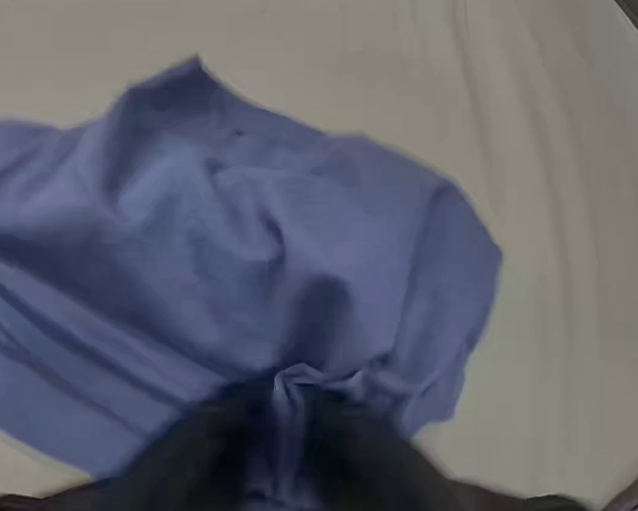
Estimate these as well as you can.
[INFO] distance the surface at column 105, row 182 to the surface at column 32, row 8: 24.8 cm
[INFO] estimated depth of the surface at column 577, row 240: 15.7 cm
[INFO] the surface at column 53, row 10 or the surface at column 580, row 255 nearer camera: The surface at column 580, row 255
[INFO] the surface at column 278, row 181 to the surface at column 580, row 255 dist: 17.1 cm
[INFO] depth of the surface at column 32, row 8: 19.3 cm
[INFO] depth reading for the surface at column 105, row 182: 17.1 cm
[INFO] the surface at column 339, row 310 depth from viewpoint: 17.3 cm
